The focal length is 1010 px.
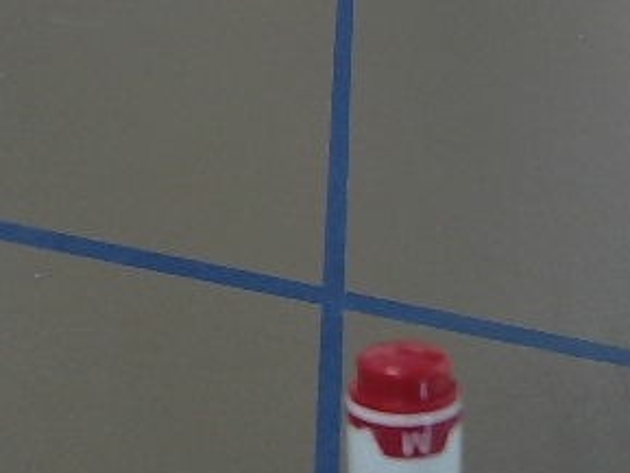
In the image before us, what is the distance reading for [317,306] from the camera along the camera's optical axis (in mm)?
447

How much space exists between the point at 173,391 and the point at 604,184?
27.2 centimetres

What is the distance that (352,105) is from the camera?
534 millimetres

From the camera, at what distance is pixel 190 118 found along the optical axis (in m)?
0.50

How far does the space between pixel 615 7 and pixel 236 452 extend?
0.42m

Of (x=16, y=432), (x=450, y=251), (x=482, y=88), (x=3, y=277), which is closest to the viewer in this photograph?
(x=16, y=432)

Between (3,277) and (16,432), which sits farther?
(3,277)

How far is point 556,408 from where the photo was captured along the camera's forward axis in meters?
0.45

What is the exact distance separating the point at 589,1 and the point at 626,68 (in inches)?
2.51

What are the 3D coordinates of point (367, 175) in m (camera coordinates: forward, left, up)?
(0.505, -0.026, 0.031)

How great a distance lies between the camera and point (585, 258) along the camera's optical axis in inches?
20.05

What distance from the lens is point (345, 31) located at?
1.873 ft

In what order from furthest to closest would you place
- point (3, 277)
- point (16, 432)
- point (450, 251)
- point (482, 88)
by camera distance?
point (482, 88), point (450, 251), point (3, 277), point (16, 432)

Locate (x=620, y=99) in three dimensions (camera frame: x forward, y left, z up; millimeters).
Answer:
(598, -182, 82)

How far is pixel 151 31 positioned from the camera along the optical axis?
527 mm

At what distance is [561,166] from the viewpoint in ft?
1.79

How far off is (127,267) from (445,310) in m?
0.14

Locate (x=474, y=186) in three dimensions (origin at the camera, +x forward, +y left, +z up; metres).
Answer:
(0.519, -0.082, 0.026)

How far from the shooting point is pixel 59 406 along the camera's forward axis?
15.28 inches

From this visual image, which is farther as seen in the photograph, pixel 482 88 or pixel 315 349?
pixel 482 88

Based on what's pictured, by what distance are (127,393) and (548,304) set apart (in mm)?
204

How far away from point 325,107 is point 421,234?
8.9 centimetres
